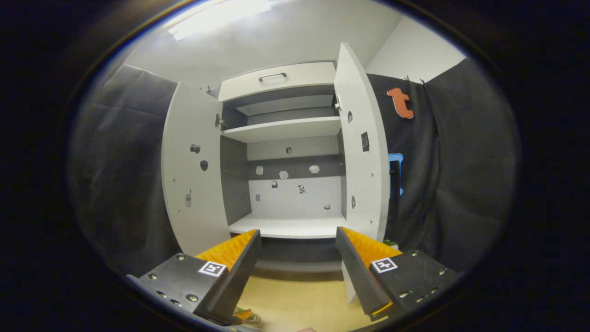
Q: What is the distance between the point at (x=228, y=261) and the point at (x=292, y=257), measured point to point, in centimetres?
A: around 60.1 centimetres
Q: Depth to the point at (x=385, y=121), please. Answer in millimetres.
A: around 764 millimetres
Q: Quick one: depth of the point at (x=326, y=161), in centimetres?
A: around 73.7 centimetres
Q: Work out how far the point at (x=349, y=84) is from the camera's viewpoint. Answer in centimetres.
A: around 28.8 centimetres
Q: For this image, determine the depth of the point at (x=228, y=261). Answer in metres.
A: around 0.081 metres
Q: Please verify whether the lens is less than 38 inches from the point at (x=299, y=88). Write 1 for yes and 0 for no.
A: 1
